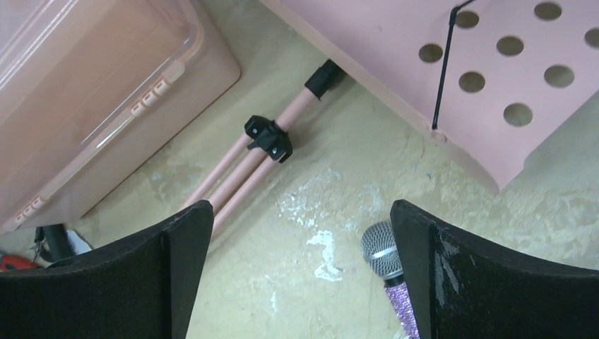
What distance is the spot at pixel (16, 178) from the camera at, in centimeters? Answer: about 36.5 centimeters
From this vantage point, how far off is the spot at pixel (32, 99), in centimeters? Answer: about 29.7 centimeters
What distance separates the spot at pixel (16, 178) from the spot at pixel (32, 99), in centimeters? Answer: about 13.0 centimeters
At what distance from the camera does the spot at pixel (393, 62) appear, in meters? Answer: about 0.269 meters
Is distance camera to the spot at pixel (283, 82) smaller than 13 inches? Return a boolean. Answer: false
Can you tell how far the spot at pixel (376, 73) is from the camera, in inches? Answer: about 10.6 inches
